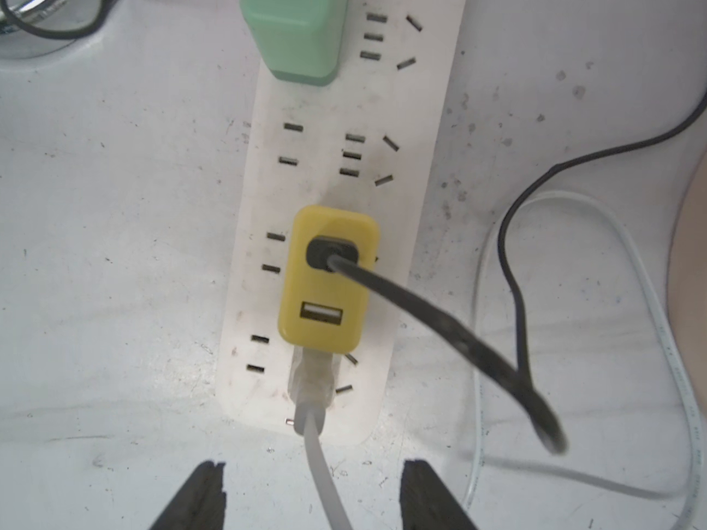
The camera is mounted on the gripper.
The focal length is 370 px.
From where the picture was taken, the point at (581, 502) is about 19.6 cm away.
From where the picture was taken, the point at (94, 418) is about 19.0 cm away.
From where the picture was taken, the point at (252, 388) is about 15.9 cm away.
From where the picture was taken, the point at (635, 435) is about 19.3 cm away.
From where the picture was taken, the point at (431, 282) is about 18.5 cm away.
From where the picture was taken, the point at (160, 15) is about 17.1 cm away.
